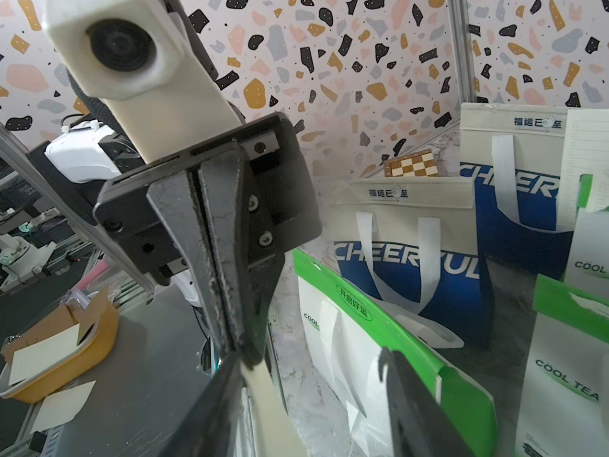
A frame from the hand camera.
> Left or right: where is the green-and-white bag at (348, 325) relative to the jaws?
From the hand's current position, the green-and-white bag at (348, 325) is to the right.
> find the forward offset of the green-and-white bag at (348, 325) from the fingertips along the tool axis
The forward offset of the green-and-white bag at (348, 325) from the gripper's fingertips along the tool axis is 0.170 meters.
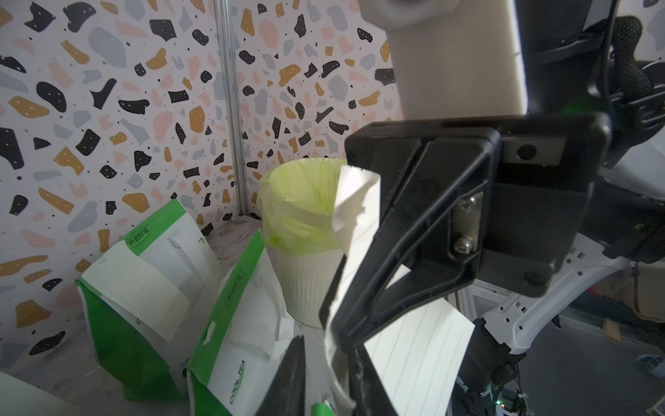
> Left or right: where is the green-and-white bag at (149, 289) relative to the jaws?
From the hand's current position, the green-and-white bag at (149, 289) is to the left.
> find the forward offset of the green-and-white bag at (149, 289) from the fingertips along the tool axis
The forward offset of the green-and-white bag at (149, 289) from the gripper's fingertips along the tool axis is 0.187 meters.
